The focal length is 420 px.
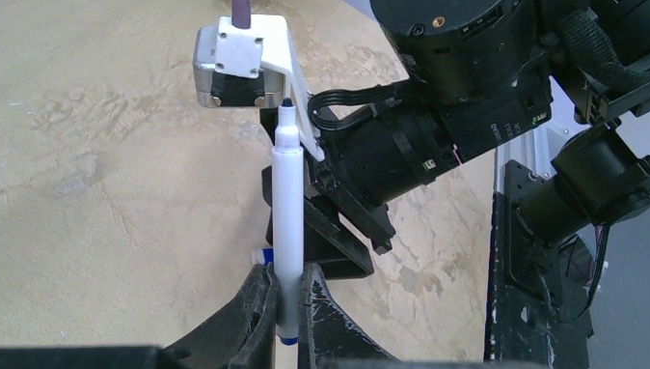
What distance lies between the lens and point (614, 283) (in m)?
0.506

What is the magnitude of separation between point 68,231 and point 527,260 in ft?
1.411

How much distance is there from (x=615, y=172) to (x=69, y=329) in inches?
17.65

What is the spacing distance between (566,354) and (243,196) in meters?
0.340

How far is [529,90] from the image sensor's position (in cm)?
19.9

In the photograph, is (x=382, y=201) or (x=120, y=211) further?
(x=120, y=211)

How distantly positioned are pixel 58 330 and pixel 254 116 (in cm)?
24.7

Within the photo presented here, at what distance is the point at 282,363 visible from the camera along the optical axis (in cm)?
27.8

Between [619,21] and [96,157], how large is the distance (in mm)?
328

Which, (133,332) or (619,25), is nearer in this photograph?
(619,25)

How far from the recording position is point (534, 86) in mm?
198

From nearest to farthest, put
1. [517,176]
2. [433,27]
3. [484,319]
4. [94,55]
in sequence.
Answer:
1. [433,27]
2. [94,55]
3. [484,319]
4. [517,176]

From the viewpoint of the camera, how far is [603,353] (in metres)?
0.423

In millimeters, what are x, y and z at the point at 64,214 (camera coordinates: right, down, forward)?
(-175, 20, 272)

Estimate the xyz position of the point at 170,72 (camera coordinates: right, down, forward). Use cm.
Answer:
(-14.6, -10.5, 39.2)

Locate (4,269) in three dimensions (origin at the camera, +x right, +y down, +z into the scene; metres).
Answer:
(-0.191, 0.051, 0.237)

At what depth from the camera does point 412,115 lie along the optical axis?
219mm

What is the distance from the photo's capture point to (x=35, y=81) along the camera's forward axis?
12.66 inches

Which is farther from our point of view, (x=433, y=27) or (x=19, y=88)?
(x=19, y=88)

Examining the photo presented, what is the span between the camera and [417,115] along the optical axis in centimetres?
21.8

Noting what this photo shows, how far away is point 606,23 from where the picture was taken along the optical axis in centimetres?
19.1

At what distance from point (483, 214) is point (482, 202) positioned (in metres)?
0.020

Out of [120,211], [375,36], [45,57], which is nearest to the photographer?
[120,211]
